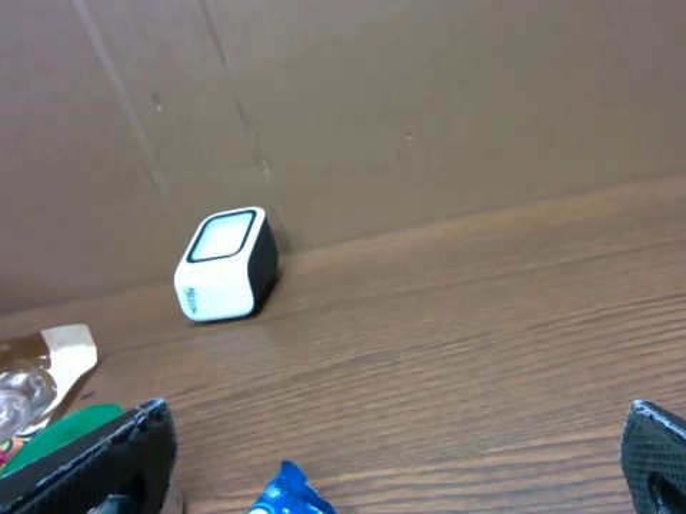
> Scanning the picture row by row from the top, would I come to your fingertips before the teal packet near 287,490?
yes
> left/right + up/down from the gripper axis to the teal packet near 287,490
left 6.2 centimetres / down 15.8 centimetres
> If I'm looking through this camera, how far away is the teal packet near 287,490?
about 26.0 centimetres
